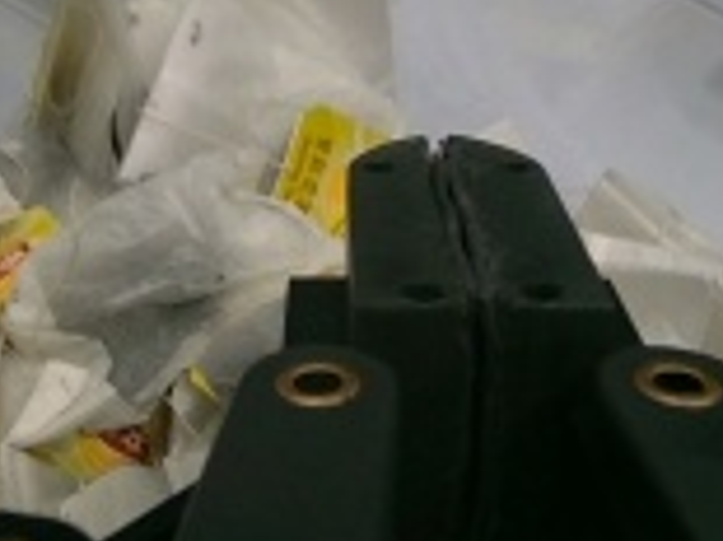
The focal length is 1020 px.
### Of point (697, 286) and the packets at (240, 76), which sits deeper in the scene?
That's the packets at (240, 76).

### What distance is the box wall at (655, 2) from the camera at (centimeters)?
Around 17.5 centimeters.

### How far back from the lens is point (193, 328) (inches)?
6.7 inches from the camera.

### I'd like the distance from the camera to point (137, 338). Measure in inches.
It's roughly 6.7 inches from the lens.

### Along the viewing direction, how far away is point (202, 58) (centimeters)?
Maybe 18.7 centimeters.

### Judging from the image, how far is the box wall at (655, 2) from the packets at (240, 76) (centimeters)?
The distance is about 7.7 centimeters.

